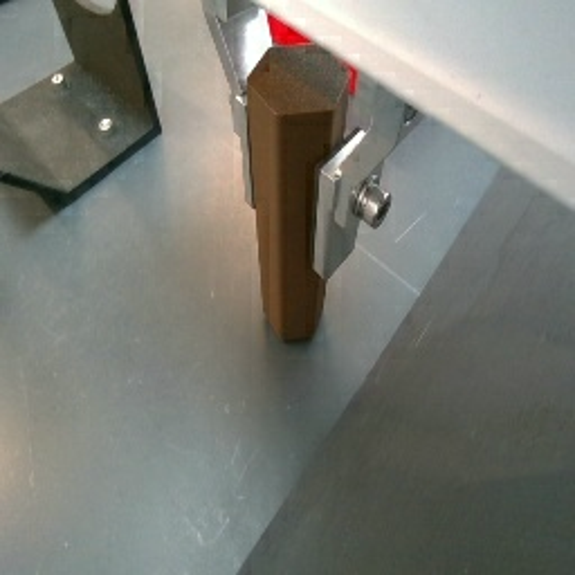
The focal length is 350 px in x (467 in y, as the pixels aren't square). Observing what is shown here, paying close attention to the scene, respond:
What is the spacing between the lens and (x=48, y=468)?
15.9 centimetres

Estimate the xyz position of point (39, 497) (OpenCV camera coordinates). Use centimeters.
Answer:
(-10.7, 7.0, 15.4)

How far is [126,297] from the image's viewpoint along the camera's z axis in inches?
7.91

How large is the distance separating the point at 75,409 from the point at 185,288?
0.072 m

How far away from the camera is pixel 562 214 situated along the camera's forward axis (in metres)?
0.153

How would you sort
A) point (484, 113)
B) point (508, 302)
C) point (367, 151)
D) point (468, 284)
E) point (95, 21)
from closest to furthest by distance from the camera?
point (484, 113), point (367, 151), point (508, 302), point (468, 284), point (95, 21)

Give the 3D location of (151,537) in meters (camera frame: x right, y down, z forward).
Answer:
(-0.054, 0.079, 0.146)

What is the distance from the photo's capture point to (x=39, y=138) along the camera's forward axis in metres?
0.261

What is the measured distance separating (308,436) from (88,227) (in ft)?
0.566

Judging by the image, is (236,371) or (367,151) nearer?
(367,151)

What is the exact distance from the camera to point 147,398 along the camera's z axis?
0.568 feet

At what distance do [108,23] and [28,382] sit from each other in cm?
17.7

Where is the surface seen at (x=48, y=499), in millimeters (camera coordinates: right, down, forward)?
(-103, 71, 154)

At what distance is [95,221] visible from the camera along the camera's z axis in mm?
229

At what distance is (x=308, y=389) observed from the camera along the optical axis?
0.173 m

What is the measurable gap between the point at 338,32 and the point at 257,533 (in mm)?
139

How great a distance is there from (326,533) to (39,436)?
140 mm

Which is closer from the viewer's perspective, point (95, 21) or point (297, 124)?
point (297, 124)

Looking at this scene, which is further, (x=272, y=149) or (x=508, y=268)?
(x=508, y=268)

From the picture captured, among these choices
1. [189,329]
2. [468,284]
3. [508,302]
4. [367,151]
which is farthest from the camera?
[189,329]

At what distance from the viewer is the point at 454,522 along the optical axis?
0.092 m

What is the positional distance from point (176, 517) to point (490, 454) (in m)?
0.122

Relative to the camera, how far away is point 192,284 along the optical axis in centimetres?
20.4
